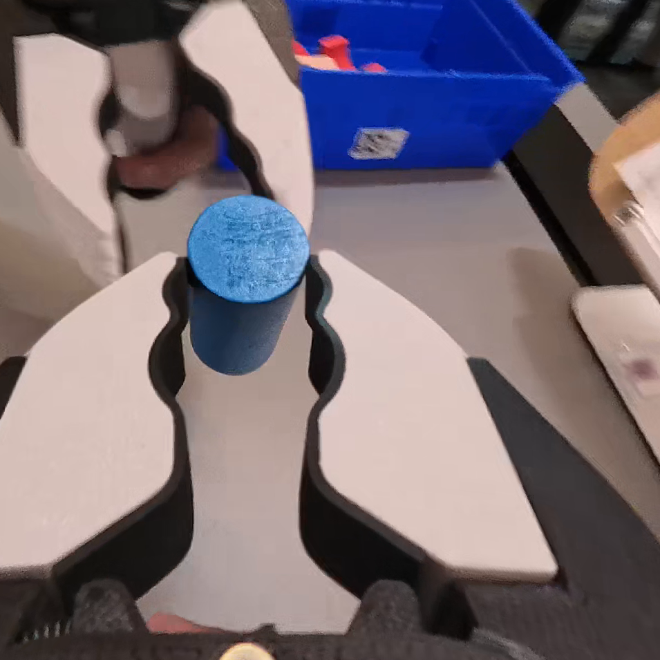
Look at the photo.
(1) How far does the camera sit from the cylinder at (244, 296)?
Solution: The depth at the cylinder at (244, 296) is 12.5 cm.
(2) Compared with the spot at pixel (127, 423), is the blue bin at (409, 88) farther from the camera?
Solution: yes
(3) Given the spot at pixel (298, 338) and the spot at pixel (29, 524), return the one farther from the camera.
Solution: Between the spot at pixel (298, 338) and the spot at pixel (29, 524), the greater distance from the camera belongs to the spot at pixel (298, 338).
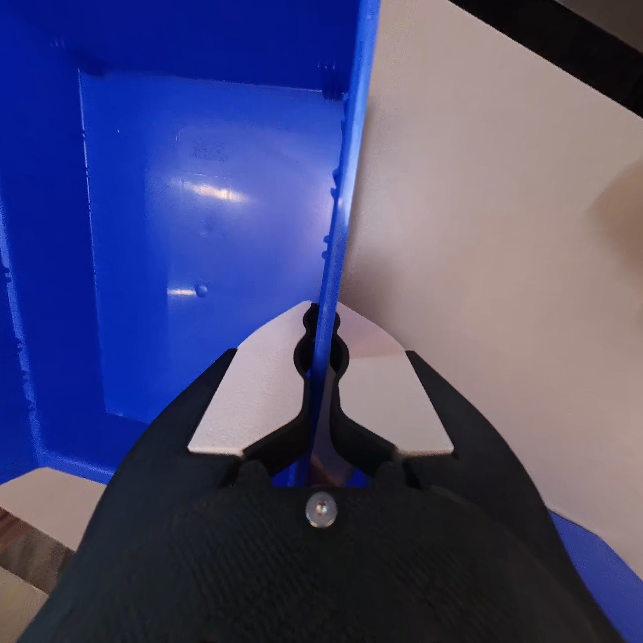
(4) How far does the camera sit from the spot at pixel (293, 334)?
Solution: The depth at the spot at pixel (293, 334) is 10.3 cm.
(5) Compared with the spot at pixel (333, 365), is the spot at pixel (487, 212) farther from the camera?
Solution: yes
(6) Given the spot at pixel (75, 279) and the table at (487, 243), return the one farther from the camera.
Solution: Between the spot at pixel (75, 279) and the table at (487, 243), the greater distance from the camera belongs to the spot at pixel (75, 279).
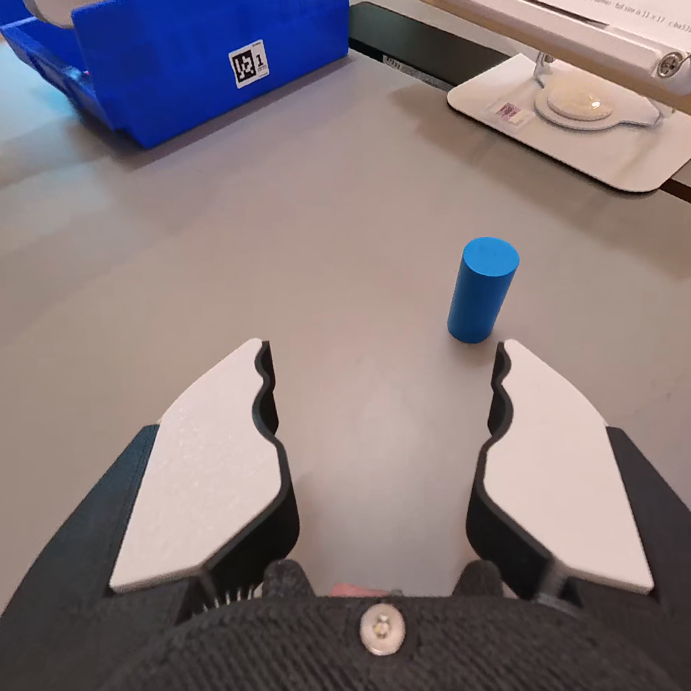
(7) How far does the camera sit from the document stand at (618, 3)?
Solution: The depth at the document stand at (618, 3) is 22.1 cm.
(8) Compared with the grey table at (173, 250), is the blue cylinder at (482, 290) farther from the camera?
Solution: no
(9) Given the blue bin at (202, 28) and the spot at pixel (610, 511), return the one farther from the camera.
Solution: Between the blue bin at (202, 28) and the spot at pixel (610, 511), the greater distance from the camera belongs to the blue bin at (202, 28).
